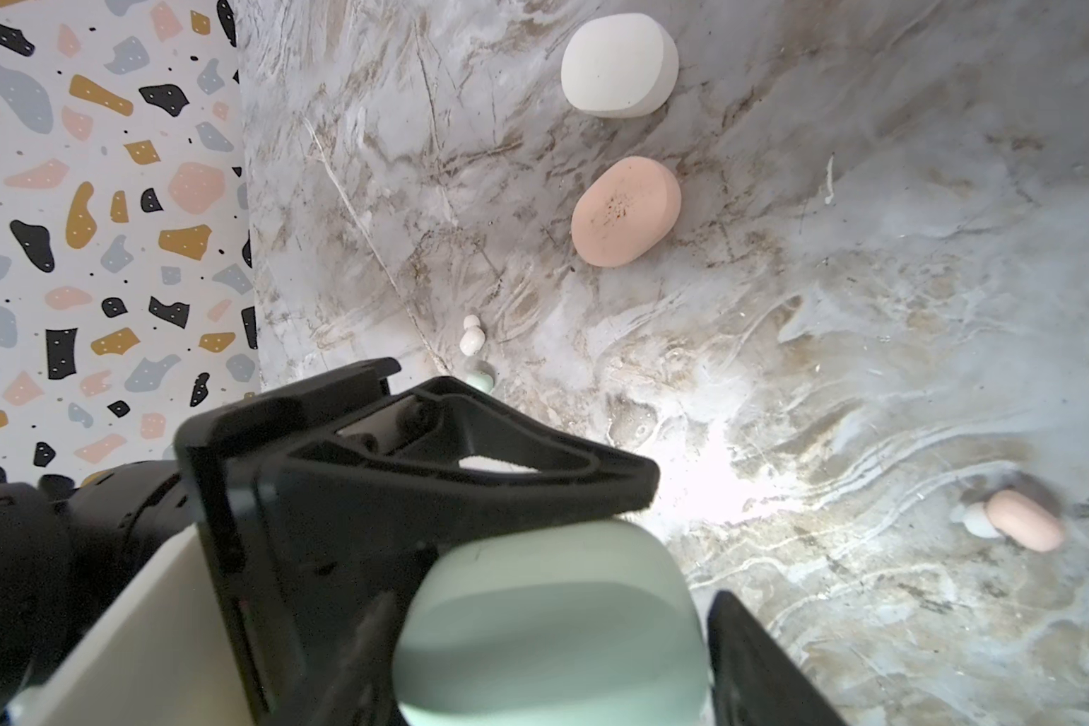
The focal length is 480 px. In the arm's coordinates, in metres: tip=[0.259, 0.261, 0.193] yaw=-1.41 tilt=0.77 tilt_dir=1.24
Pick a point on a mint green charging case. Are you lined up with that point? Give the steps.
Mint green charging case: pixel (546, 641)
Where the gripper would land if lowered vertically: (548, 619)
Gap right in the image ≈ 0.008 m
Gap up in the image ≈ 0.005 m, ignoring height (the point only appears below the landing spot because of the viewpoint)
Image right, in the arm's axes = (cos(yaw), sin(yaw)) = (cos(-1.41), sin(-1.41)) = (0.160, -0.987)
Image up, in the arm's axes = (-sin(yaw), cos(yaw)) = (0.987, 0.160)
Move = gap right * image right + gap up * image up = 0.008 * (0.160, -0.987) + 0.005 * (0.987, 0.160) = (0.006, -0.007) m
Goal = tip + move = (0.259, 0.261) + (0.006, -0.007) = (0.265, 0.254) m
Distance to move = sqrt(0.006^2 + (-0.007)^2) = 0.009 m
Lined up (within 0.02 m)? 0.009 < 0.02, so yes
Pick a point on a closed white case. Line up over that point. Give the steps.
Closed white case: pixel (620, 64)
Where the gripper would land if lowered vertically: (548, 619)
Gap right in the image ≈ -0.076 m, ignoring height (the point only appears right of the landing spot because of the viewpoint)
Gap up in the image ≈ 0.160 m
Image right, in the arm's axes = (cos(yaw), sin(yaw)) = (cos(-1.41), sin(-1.41)) = (0.160, -0.987)
Image up, in the arm's axes = (-sin(yaw), cos(yaw)) = (0.987, 0.160)
Move = gap right * image right + gap up * image up = -0.076 * (0.160, -0.987) + 0.160 * (0.987, 0.160) = (0.146, 0.101) m
Goal = tip + move = (0.259, 0.261) + (0.146, 0.101) = (0.405, 0.362) m
Distance to move = sqrt(0.146^2 + 0.101^2) = 0.178 m
Lined up before the move (within 0.02 m)? 0.178 >= 0.02, so no
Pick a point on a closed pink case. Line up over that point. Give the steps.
Closed pink case: pixel (624, 211)
Where the gripper would land if lowered vertically: (548, 619)
Gap right in the image ≈ -0.073 m, ignoring height (the point only appears right of the landing spot because of the viewpoint)
Gap up in the image ≈ 0.095 m
Image right, in the arm's axes = (cos(yaw), sin(yaw)) = (cos(-1.41), sin(-1.41)) = (0.160, -0.987)
Image up, in the arm's axes = (-sin(yaw), cos(yaw)) = (0.987, 0.160)
Move = gap right * image right + gap up * image up = -0.073 * (0.160, -0.987) + 0.095 * (0.987, 0.160) = (0.082, 0.087) m
Goal = tip + move = (0.259, 0.261) + (0.082, 0.087) = (0.341, 0.348) m
Distance to move = sqrt(0.082^2 + 0.087^2) = 0.120 m
Lined up before the move (within 0.02 m)? 0.120 >= 0.02, so no
